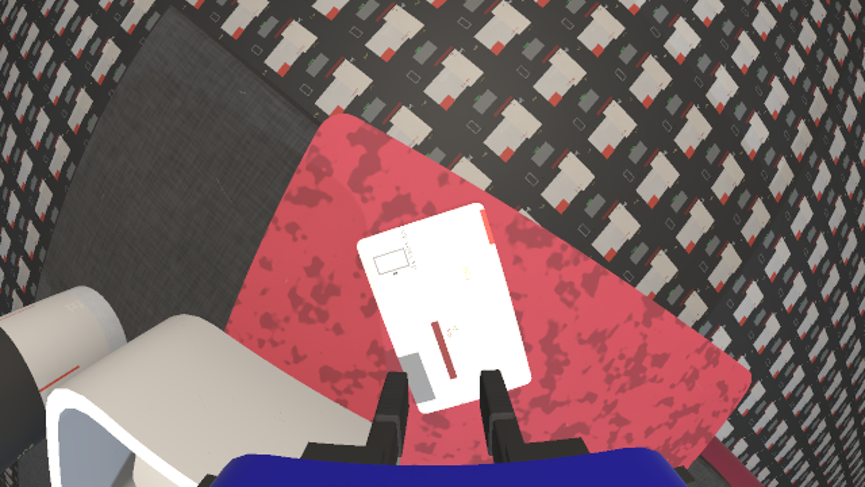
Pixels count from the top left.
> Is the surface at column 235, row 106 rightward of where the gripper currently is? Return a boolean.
False
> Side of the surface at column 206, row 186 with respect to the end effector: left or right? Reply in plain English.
With respect to the fingers, the surface at column 206, row 186 is located on the left.
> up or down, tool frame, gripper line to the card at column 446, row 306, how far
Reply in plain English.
In the gripper frame, the vertical correction needed to align with the card at column 446, row 306 is 0.009 m up.
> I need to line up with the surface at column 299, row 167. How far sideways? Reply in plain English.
The left-right offset of the surface at column 299, row 167 with respect to the end effector is 0.059 m to the left.
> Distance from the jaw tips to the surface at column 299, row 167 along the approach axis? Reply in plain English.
Moving straight along its axis, the tool tip reaches the level of the surface at column 299, row 167 after 0.053 m.
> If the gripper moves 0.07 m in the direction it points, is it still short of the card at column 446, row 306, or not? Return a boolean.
False
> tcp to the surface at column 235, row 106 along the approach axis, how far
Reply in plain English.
The along-axis distance from the fingertips to the surface at column 235, row 106 works out to 0.052 m.
